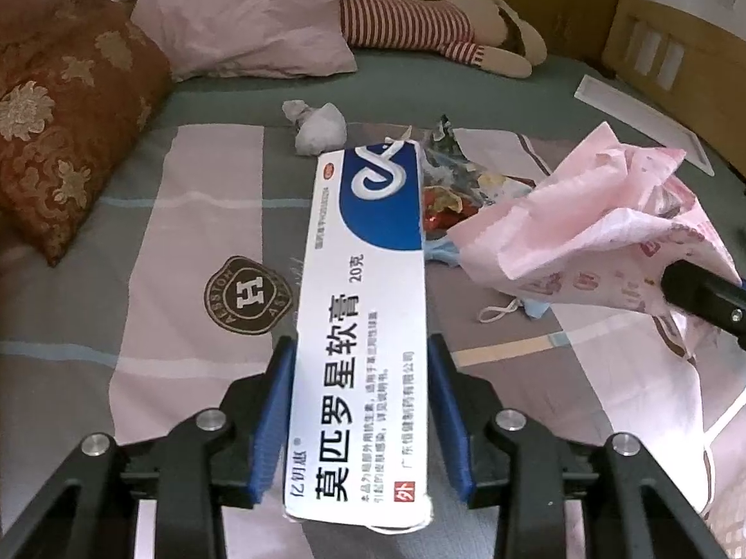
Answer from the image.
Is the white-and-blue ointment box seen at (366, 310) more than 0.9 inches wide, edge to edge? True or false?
true

